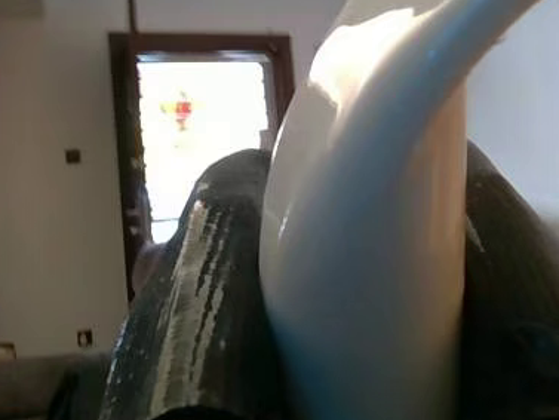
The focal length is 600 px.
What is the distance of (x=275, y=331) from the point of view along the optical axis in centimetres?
6.3

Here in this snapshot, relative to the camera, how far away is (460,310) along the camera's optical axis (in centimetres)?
6.4

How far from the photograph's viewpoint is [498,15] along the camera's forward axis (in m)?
0.07

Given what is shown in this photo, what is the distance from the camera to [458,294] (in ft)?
0.21

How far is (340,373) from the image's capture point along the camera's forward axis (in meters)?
0.06

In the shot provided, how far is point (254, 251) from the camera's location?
68 millimetres

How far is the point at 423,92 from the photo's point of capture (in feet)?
0.25

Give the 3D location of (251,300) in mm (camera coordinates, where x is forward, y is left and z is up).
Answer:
(65, 3, -9)

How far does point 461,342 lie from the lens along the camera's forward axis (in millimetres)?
65

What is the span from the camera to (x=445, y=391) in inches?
2.53
